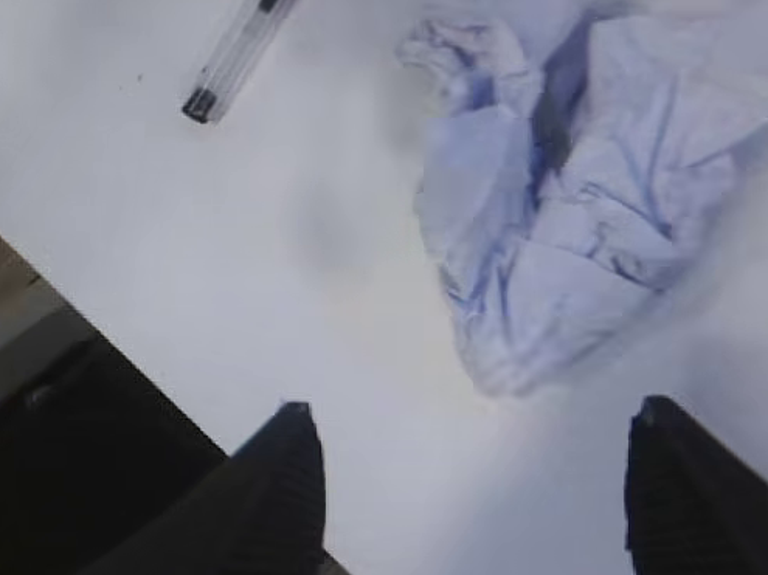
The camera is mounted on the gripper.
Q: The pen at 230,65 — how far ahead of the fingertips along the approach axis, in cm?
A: 14.4 cm
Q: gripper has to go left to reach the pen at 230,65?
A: yes
